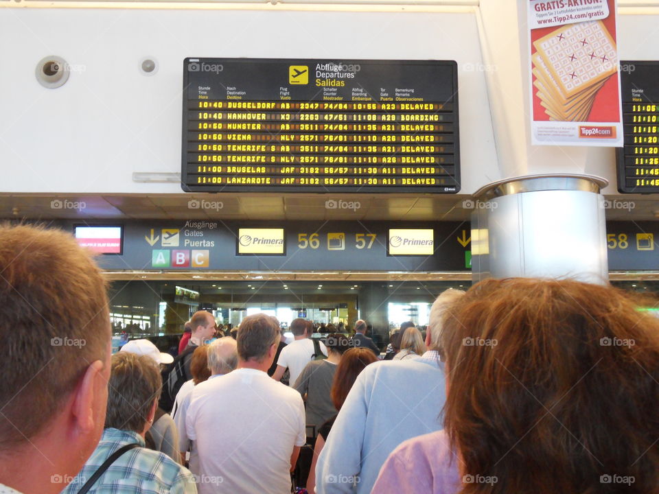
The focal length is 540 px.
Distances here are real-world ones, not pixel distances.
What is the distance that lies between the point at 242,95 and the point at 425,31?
6.00 ft

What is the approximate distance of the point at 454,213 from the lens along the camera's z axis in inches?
213

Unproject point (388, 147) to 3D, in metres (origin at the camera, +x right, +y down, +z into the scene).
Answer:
(0.48, -0.81, 4.41)

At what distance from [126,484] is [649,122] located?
4772mm

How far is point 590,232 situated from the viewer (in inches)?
160

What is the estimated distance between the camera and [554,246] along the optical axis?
13.2 ft

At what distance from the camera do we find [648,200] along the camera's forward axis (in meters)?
4.90

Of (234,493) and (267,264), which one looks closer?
(234,493)

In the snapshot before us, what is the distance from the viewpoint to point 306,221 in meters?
5.56

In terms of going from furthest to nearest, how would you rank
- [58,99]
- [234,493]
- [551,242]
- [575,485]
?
[58,99]
[551,242]
[234,493]
[575,485]

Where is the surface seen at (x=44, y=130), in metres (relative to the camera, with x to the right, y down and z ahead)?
(-2.48, -1.01, 4.71)

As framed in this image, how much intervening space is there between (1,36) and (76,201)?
1.56 metres

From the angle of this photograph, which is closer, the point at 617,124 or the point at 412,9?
the point at 617,124

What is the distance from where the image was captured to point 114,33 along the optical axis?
190 inches

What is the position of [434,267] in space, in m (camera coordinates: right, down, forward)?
(1.06, 0.21, 5.44)

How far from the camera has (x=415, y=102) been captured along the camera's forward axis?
4.47m

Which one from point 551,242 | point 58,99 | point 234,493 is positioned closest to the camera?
point 234,493

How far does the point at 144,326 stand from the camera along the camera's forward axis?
11.3 meters

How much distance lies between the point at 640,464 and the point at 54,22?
5491mm

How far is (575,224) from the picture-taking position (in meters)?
4.05

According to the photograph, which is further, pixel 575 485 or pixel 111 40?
pixel 111 40

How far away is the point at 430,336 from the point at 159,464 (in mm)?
1083

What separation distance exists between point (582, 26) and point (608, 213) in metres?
1.98
